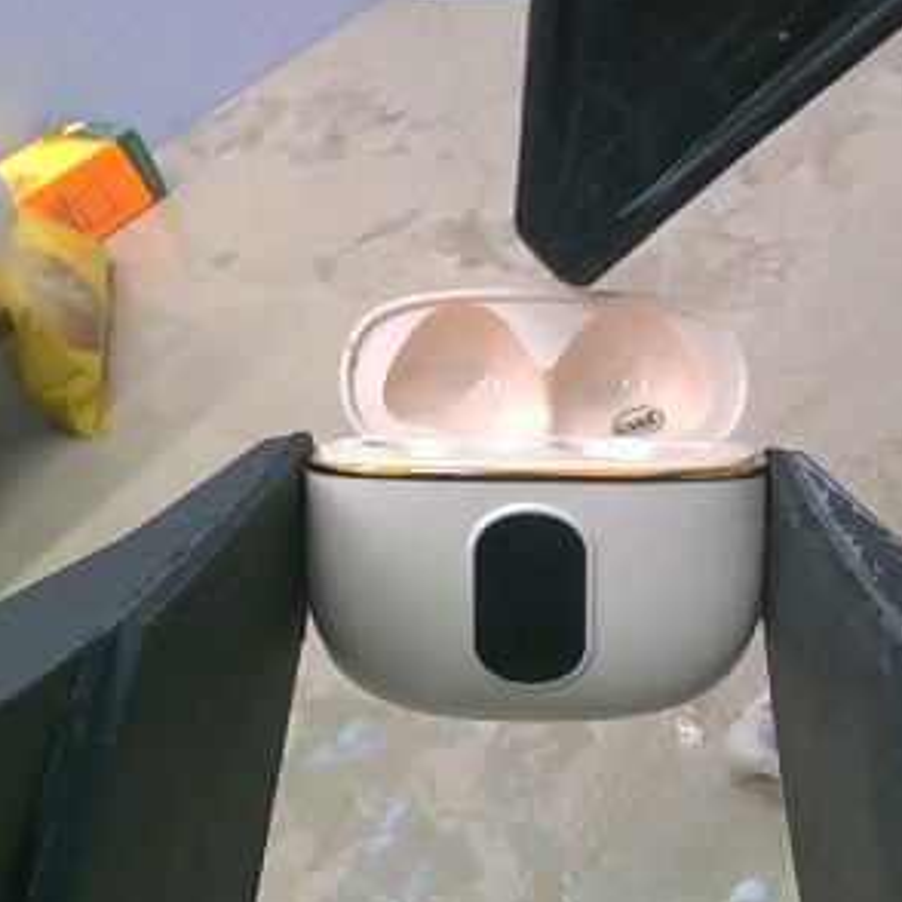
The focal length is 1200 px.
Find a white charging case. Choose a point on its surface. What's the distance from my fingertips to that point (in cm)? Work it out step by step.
Where the fingertips would meet: pixel (536, 490), depth ≈ 14.8 cm
White charging case: pixel (538, 520), depth ≈ 12.9 cm
Forward = object depth - fingertip depth = 12.9 - 14.8 = -1.9 cm
Right of the fingertips ≈ 0.1 cm
Down from the fingertips ≈ 0.0 cm
Straight-line distance = √(forward² + right² + down²) = √((-1.9)² + 0.1² + 0.0²) = 1.9 cm
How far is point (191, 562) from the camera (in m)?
0.103
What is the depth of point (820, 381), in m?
0.446
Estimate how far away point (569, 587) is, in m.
0.129
